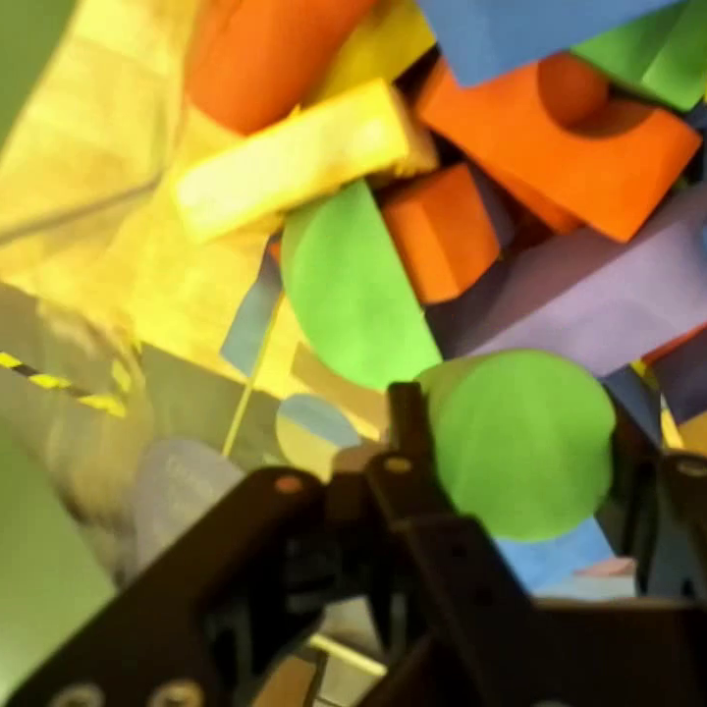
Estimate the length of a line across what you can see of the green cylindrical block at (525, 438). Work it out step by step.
True size ≈ 3.8 cm
Endpoints: (504, 351), (549, 538)
Size in pixels = √((549 − 504)² + (538 − 351)²) = 192 px
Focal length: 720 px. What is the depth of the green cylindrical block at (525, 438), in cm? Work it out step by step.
Depth = focal length × true size / size in pixels = 720 × 3.8 / 192 = 14.2 cm
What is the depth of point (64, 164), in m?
0.385
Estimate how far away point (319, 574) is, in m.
0.116
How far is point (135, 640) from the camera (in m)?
0.084
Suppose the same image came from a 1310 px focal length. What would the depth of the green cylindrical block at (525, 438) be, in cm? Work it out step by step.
Depth = focal length × true size / size in pixels = 1310 × 3.8 / 192 = 25.9 cm
